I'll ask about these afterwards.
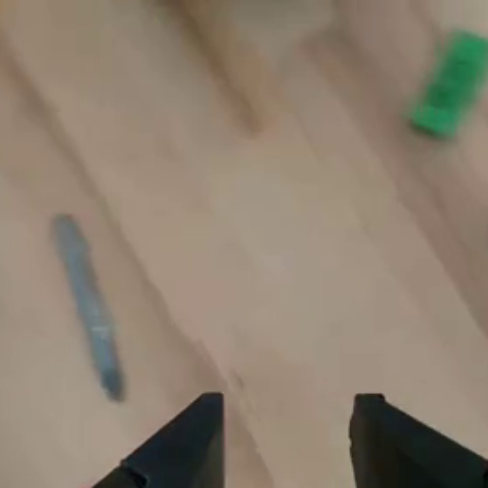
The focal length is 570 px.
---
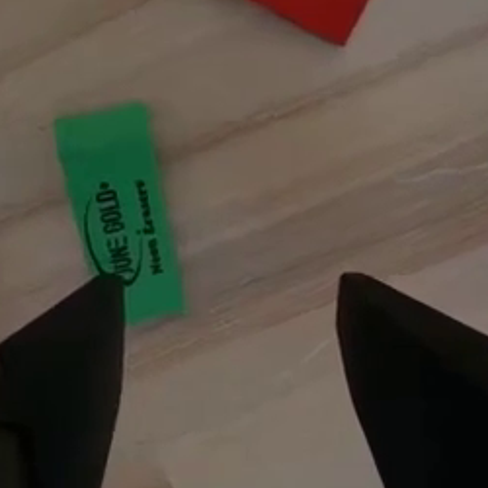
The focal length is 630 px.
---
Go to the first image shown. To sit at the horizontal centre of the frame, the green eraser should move left.
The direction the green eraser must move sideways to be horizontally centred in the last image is right.
